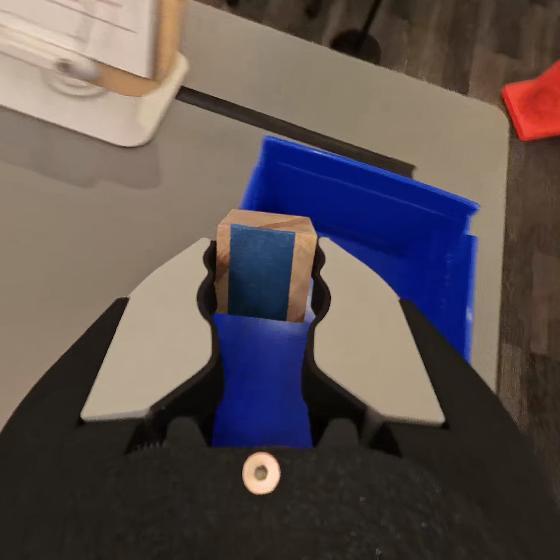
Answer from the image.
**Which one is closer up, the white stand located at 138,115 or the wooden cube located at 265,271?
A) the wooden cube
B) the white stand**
A

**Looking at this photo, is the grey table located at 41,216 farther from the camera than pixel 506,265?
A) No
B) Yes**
A

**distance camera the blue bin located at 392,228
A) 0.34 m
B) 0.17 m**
A

